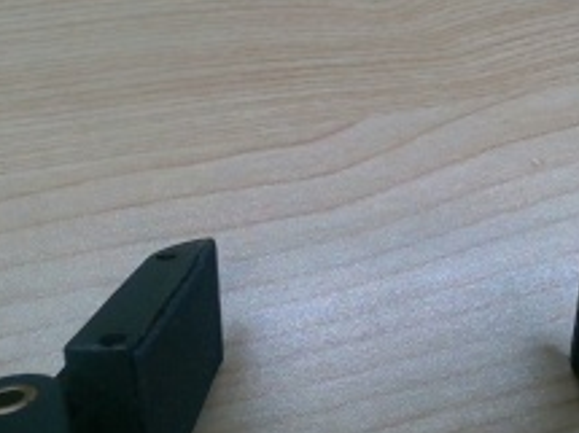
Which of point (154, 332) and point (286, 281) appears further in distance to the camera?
point (286, 281)

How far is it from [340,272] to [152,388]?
0.059 meters

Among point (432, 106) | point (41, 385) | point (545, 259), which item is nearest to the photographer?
point (41, 385)

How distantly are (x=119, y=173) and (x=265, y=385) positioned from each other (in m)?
0.061

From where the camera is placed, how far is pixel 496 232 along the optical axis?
4.83 inches

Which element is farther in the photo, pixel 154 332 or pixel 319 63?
pixel 319 63

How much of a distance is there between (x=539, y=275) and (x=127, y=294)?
0.271 feet

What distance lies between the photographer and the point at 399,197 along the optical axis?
0.129 m

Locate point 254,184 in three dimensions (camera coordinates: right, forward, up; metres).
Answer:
(-0.008, 0.134, 0.007)

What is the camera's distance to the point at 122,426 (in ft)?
0.219

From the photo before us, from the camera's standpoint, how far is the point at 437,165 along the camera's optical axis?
0.133m

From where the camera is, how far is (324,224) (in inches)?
4.99

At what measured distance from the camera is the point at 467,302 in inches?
4.53

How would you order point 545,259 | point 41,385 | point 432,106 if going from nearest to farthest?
1. point 41,385
2. point 545,259
3. point 432,106

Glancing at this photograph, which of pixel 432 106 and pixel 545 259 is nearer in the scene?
pixel 545 259

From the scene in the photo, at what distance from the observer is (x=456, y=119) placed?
140mm

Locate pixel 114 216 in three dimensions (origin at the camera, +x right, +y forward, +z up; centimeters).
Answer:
(-3.8, 13.2, 0.0)

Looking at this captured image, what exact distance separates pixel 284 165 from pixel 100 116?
4.7 cm

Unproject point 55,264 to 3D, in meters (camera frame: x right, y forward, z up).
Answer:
(-0.049, 0.126, -0.010)

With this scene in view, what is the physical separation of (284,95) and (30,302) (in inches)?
2.90

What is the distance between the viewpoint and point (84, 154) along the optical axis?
141 millimetres

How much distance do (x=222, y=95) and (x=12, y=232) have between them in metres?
0.057

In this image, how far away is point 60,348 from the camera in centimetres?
11.6
